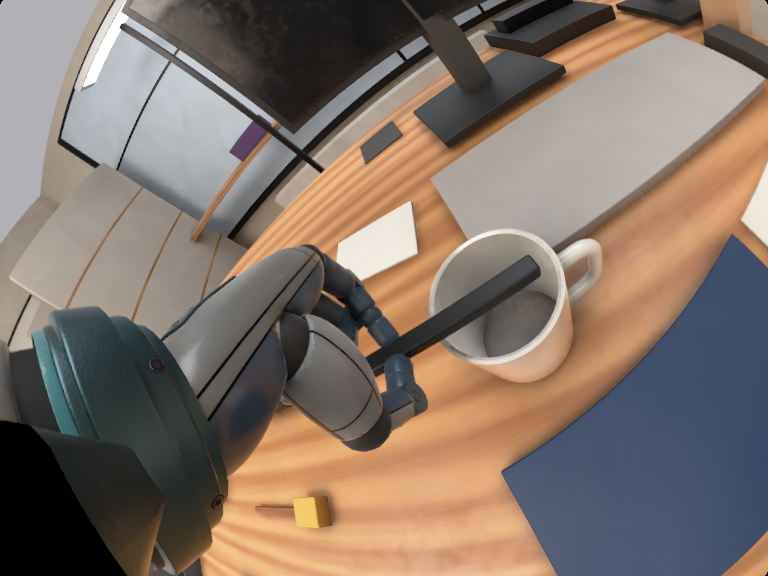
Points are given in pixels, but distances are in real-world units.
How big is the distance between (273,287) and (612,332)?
0.782 feet

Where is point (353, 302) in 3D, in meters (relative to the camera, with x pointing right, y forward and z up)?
(-0.017, 0.163, -0.008)

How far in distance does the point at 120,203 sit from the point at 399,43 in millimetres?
2403

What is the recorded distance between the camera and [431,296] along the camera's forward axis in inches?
7.54

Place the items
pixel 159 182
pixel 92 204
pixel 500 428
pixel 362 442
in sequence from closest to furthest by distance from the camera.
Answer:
pixel 362 442 < pixel 500 428 < pixel 92 204 < pixel 159 182

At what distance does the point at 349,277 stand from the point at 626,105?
37.8 cm

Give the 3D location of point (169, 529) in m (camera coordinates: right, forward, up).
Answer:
(-0.034, 0.025, -0.039)

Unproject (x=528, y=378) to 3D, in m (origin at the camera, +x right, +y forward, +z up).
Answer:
(0.108, 0.190, -0.068)

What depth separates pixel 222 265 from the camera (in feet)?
7.211

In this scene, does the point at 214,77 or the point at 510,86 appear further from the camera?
the point at 214,77

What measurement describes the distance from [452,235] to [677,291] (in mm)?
251

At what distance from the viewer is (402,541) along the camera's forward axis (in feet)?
0.662

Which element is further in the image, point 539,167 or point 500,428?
point 539,167

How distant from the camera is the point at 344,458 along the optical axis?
0.952 ft

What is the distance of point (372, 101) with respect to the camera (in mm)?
2016

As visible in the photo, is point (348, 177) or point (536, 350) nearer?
point (536, 350)

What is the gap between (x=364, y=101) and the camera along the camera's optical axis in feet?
6.402

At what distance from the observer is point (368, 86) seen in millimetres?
1862

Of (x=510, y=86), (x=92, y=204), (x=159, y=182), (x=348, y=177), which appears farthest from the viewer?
(x=159, y=182)

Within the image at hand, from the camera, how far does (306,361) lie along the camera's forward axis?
7.8cm

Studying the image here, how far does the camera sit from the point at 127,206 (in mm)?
1560

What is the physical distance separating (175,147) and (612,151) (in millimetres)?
2794

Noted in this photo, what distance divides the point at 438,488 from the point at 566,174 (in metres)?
0.329
